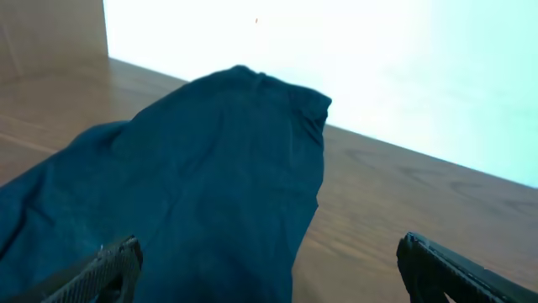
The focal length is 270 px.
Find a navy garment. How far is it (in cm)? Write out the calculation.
Pixel: (195, 177)
Opposite edges: (9, 182), (319, 185)
Span in the image = √((319 - 9)² + (185 - 182)²) = 310 px
Actual span ≈ 31.3 cm
Distance from the camera = focal length · actual span / span in the image = 270 · 31.3 / 310 = 27.3 cm
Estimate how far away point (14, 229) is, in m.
0.202
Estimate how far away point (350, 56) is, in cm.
53.6
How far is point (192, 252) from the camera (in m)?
0.247
